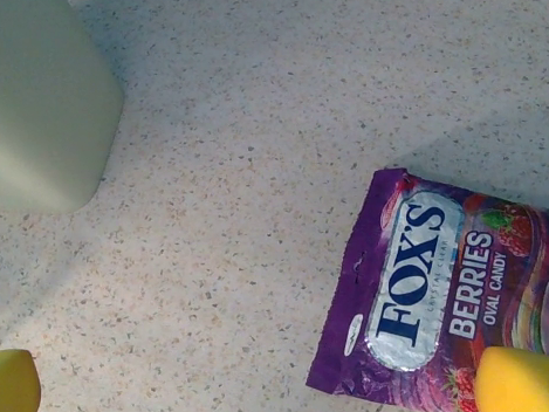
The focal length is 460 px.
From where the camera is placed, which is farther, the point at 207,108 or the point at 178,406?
the point at 207,108

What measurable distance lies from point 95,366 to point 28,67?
0.18m

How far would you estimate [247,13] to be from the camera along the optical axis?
1.234ft

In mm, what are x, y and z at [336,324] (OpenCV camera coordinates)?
(34, 66, 256)

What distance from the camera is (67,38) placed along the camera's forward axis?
275mm

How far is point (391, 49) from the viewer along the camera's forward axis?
1.113 ft

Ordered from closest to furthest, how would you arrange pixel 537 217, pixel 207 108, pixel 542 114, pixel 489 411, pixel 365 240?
1. pixel 489 411
2. pixel 537 217
3. pixel 365 240
4. pixel 542 114
5. pixel 207 108

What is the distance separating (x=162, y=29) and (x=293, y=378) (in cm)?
29.7

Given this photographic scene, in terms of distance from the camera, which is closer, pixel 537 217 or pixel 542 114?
pixel 537 217

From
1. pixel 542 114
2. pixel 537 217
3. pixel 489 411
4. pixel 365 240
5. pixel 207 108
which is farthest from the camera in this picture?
pixel 207 108

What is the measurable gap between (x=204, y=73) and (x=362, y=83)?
121 millimetres

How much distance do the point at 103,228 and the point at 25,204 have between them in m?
0.06

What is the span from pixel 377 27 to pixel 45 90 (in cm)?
24.0

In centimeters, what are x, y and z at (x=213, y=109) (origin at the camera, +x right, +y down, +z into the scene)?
(-4.6, -7.2, 33.9)

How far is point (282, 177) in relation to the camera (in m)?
0.31

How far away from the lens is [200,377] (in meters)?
0.26

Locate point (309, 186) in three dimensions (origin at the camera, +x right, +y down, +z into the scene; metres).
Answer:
(0.022, -0.013, 0.301)

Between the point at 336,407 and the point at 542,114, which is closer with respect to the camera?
the point at 336,407

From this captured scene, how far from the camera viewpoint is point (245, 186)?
30.8 cm

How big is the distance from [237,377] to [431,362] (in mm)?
105

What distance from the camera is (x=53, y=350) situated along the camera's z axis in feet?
0.91

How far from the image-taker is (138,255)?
297mm

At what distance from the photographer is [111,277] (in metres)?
0.29
